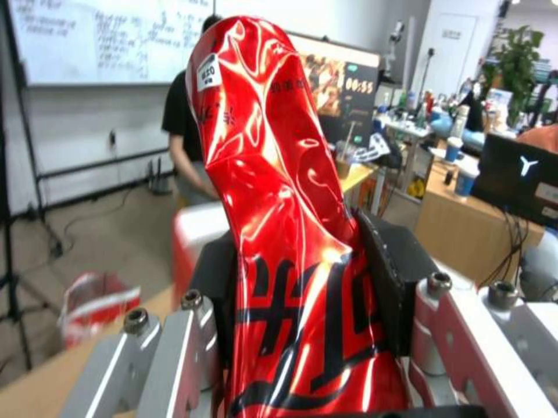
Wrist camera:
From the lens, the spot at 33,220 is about 214.9 cm away.
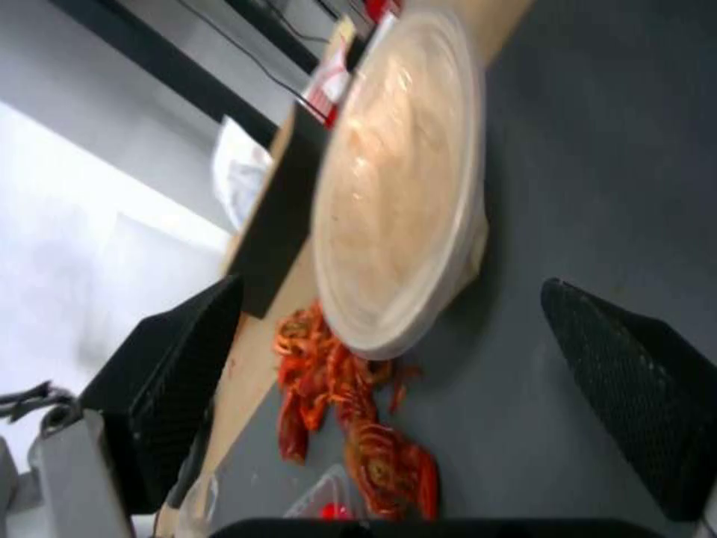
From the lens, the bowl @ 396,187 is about 26.6 cm away.
